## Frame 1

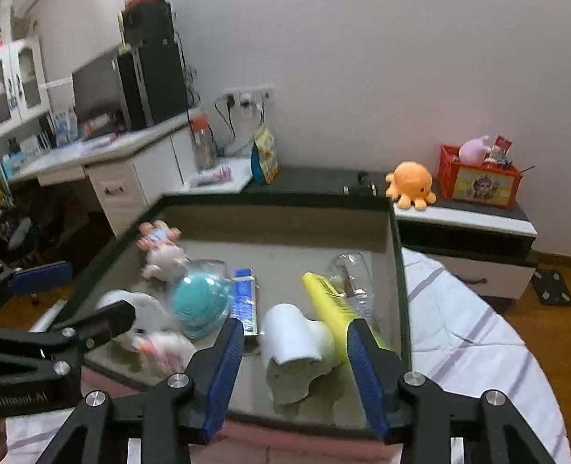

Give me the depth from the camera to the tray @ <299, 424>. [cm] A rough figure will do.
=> That's 11 centimetres.
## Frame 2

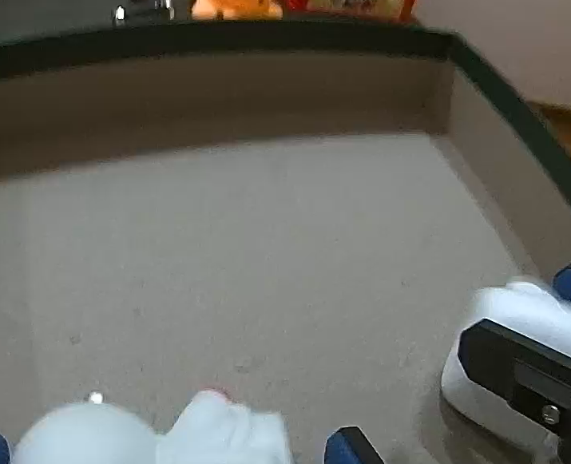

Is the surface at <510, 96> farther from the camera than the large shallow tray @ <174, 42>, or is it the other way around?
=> The surface at <510, 96>, it's more distant.
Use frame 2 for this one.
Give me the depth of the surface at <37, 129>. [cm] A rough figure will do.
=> The camera is 19 centimetres from the surface at <37, 129>.
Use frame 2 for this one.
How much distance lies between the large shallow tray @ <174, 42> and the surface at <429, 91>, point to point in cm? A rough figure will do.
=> I'd say 15 centimetres.
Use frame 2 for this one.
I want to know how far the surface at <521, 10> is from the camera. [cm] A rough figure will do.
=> That's 149 centimetres.
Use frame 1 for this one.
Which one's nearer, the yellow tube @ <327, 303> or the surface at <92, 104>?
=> Going with the yellow tube @ <327, 303>.
